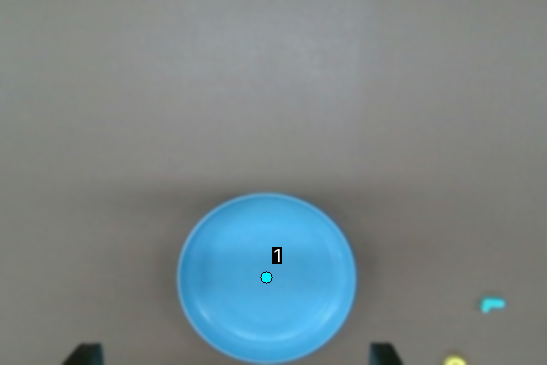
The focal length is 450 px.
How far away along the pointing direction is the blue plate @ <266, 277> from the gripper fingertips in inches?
13.8
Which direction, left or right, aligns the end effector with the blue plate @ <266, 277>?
right
